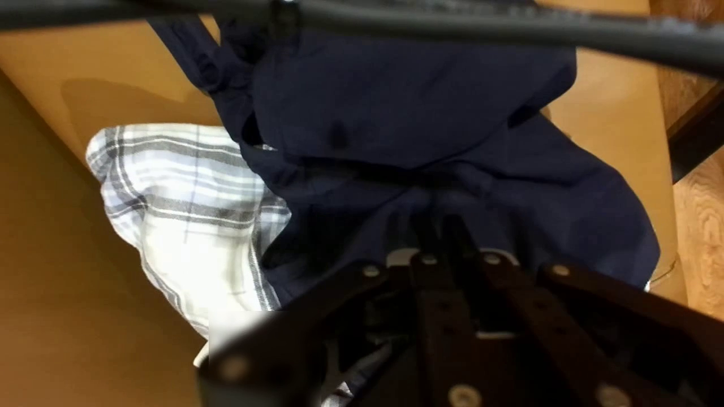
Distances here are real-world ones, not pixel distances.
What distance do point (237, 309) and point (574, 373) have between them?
0.25 m

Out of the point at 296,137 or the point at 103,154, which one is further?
the point at 103,154

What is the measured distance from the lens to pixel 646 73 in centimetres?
34.2

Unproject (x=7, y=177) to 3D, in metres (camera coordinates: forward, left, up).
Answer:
(0.328, 0.282, 0.022)

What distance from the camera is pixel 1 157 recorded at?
1.073 feet

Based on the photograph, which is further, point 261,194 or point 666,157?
point 666,157

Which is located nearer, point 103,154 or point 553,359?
point 553,359

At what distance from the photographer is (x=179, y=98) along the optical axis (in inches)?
13.15

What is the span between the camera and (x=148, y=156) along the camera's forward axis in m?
0.28

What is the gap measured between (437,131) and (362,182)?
0.05 metres

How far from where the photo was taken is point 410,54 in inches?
7.99

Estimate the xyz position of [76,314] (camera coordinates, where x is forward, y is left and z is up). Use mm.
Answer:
(328, 228, -87)

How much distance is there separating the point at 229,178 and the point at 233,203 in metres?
0.02

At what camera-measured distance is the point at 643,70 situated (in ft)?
1.11

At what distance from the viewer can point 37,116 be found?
13.81 inches

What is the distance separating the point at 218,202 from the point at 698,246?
48.10 inches

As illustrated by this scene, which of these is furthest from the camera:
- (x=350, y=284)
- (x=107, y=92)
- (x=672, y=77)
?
(x=672, y=77)

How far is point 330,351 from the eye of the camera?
0.10 metres

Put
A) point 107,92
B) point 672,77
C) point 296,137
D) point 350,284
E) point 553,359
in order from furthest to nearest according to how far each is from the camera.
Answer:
point 672,77 → point 107,92 → point 296,137 → point 350,284 → point 553,359

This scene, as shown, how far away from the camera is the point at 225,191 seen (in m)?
0.29

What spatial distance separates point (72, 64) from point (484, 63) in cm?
31.2

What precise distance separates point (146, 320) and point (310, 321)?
32.6 cm

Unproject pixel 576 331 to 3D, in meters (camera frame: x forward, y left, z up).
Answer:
(0.089, -0.045, -0.027)
